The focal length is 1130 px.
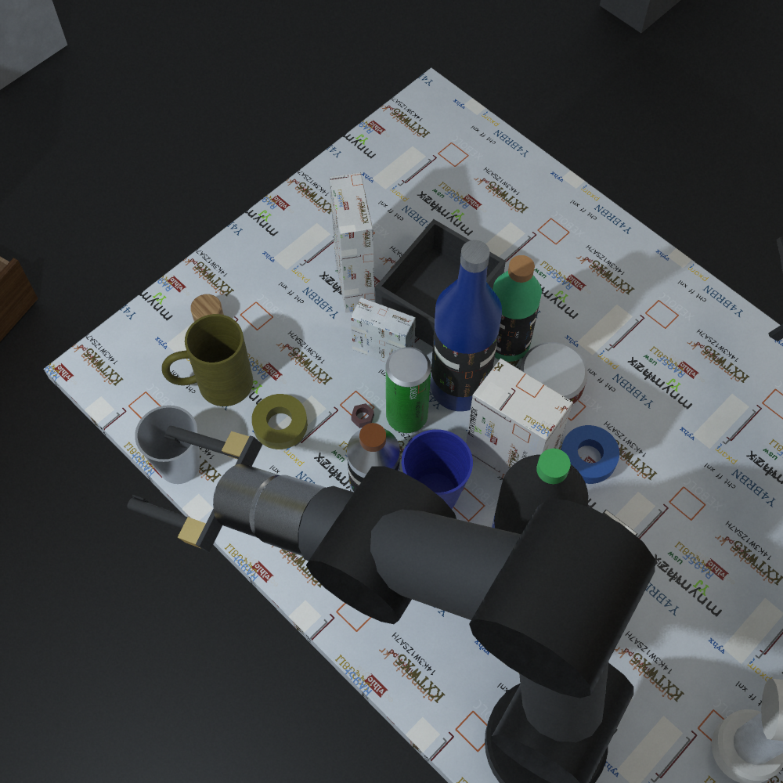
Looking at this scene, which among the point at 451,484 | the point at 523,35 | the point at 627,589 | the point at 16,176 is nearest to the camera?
the point at 627,589

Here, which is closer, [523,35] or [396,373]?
[396,373]

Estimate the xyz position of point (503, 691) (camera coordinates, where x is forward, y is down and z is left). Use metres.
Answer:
(1.275, 0.339, -0.126)

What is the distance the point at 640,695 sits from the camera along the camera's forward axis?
127.3 cm

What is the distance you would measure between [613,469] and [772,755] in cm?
37.6

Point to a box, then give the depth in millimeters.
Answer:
[514, 418], 1250 millimeters

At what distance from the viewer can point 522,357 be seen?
4.831ft

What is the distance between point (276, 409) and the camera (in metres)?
1.424

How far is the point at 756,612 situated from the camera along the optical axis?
131.7 cm

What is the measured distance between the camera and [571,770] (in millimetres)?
1043

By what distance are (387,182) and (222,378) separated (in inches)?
16.29

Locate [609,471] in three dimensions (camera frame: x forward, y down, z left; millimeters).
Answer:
(1378, 98, -266)

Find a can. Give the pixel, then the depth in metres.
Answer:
(557, 369), 1.425 metres

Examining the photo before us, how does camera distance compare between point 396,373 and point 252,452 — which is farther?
point 396,373

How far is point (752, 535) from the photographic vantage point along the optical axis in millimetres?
1360

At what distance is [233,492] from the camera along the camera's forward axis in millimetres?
1112

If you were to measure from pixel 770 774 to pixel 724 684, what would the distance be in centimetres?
11.1

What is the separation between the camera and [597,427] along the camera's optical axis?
4.611 ft

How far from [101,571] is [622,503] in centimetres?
111.6
